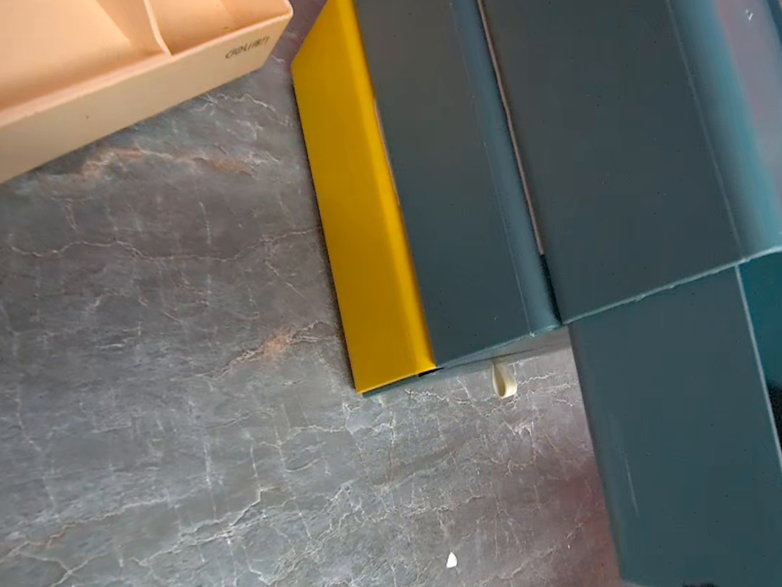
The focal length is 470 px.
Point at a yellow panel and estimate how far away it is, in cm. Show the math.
Pixel: (363, 218)
Opposite edges: (316, 21), (396, 382)
Size in the image = √((396 − 316)² + (382 − 21)²) = 370 px
Real size ≈ 19.3 cm
Distance from the camera = focal length × real size ÷ size in the image = 470 × 19.3 ÷ 370 = 24.5 cm
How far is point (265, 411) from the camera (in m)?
0.250
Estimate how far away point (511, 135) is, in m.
0.183
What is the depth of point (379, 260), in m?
0.247
